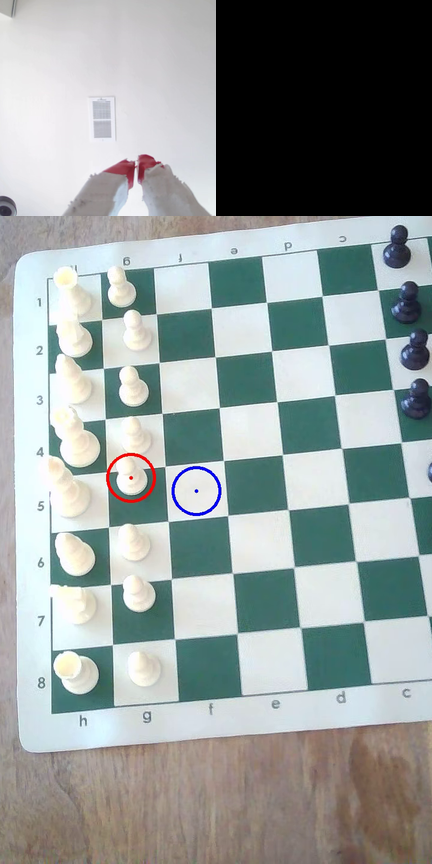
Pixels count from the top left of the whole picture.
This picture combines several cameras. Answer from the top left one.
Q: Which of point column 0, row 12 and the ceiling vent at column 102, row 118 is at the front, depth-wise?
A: point column 0, row 12
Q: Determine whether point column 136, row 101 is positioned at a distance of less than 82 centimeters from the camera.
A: No.
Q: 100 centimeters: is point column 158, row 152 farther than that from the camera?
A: Yes.
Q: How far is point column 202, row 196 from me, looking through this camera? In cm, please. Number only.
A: 169.3
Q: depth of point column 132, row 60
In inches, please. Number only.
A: 59.0
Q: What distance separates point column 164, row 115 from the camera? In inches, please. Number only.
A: 61.6
